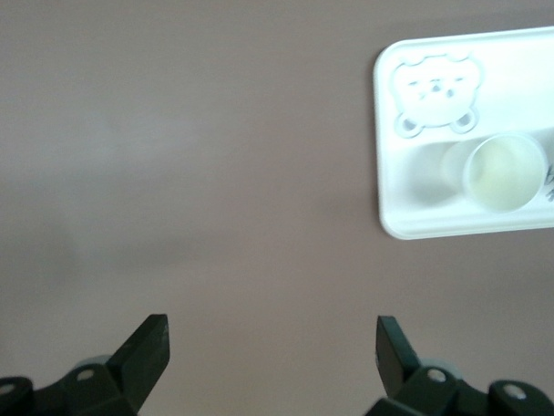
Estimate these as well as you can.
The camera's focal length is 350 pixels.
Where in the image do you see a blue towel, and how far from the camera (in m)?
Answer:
The camera can't see the blue towel from here.
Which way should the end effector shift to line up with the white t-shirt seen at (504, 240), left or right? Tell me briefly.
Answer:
I can't answer that: there isn't a white t-shirt in the photo.
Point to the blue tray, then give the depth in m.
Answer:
I don't see any blue tray in this image.
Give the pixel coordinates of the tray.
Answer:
(511, 68)
